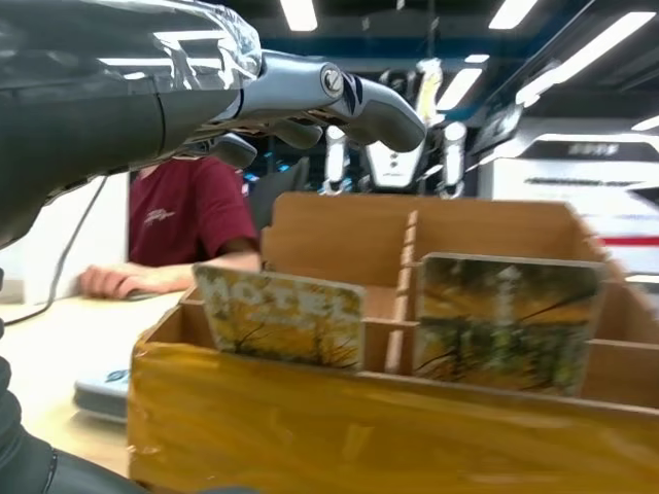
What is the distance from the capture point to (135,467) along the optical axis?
0.16 meters

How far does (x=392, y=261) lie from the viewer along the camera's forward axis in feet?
0.89

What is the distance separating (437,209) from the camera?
0.26 metres

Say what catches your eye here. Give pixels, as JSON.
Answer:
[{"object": "room key cards", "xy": [285, 313]}]

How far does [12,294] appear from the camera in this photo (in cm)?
49.4
